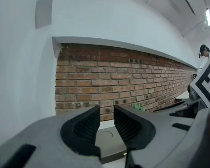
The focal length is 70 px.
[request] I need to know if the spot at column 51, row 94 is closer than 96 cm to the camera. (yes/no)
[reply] Yes.
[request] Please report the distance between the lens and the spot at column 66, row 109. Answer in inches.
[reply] 19.3 in.
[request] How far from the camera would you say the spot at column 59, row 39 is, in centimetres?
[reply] 41.1 cm.
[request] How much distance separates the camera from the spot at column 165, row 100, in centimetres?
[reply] 77.7 cm.
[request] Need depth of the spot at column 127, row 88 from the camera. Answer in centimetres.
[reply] 63.9 cm.
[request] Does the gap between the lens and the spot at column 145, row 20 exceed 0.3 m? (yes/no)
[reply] Yes.
